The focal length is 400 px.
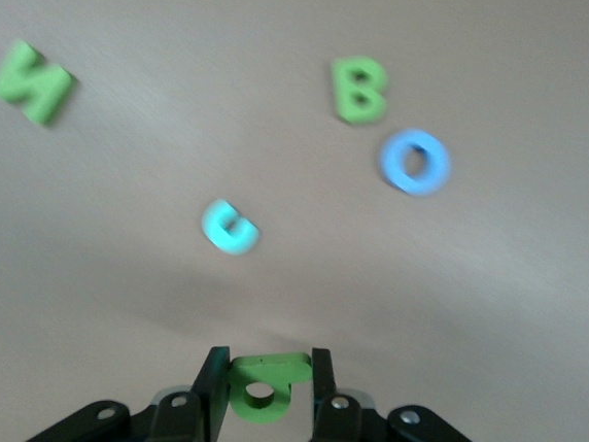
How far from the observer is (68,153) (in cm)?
21.3

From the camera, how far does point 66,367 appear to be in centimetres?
22.0

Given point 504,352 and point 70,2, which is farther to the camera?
point 504,352

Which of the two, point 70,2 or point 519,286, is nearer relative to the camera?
point 70,2

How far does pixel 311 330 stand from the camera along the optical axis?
0.23 meters

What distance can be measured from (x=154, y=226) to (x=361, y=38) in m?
0.15

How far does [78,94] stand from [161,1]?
65mm

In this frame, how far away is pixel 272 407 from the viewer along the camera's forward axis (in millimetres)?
150

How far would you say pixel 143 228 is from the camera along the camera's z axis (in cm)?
21.7

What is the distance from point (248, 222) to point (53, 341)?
12.9 centimetres

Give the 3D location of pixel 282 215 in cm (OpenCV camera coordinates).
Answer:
(-0.6, -0.3, 22.0)

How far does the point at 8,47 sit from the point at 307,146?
16.4 cm

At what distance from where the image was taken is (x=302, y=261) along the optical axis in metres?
0.22

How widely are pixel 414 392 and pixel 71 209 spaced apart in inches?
8.64

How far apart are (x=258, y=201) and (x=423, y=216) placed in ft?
0.30

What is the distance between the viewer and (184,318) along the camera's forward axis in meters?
0.22

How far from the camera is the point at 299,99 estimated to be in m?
0.22

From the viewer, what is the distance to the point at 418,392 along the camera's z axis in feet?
0.76

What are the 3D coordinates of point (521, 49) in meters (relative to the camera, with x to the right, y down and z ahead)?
(0.125, -0.094, 0.221)

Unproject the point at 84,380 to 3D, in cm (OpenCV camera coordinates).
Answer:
(-11.8, 9.0, 22.1)
